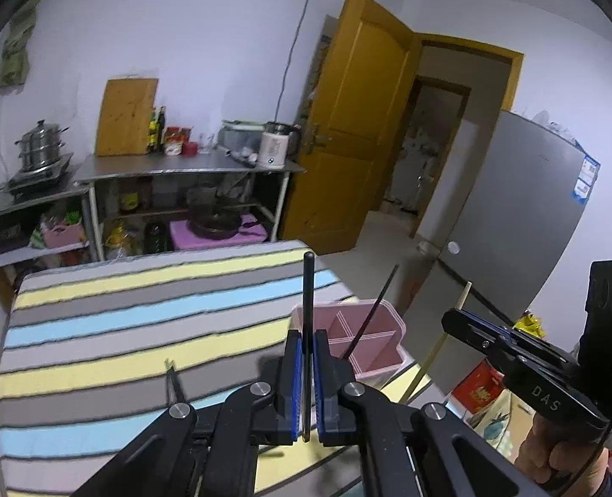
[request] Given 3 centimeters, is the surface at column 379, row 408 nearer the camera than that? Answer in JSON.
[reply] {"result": false}
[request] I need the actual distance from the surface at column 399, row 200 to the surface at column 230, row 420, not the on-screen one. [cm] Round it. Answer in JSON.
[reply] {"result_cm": 409}
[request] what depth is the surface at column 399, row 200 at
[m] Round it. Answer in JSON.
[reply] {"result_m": 3.80}
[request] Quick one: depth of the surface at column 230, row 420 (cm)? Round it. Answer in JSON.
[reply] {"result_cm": 6}
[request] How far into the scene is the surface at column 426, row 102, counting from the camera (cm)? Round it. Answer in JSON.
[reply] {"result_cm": 292}
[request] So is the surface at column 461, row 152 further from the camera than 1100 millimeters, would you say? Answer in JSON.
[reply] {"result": true}
